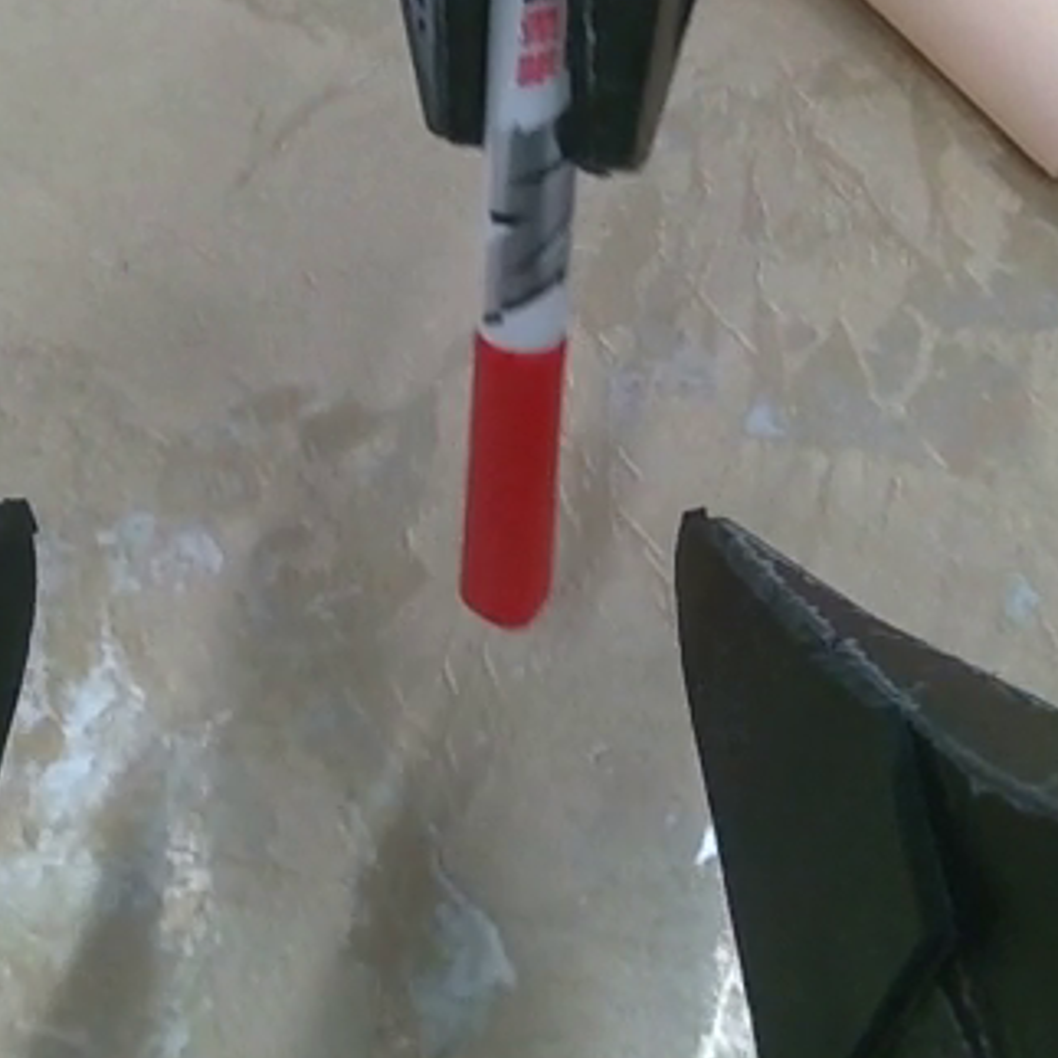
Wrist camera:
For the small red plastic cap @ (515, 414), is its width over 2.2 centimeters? no
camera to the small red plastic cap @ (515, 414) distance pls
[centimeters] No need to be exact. 15 centimeters, roughly.
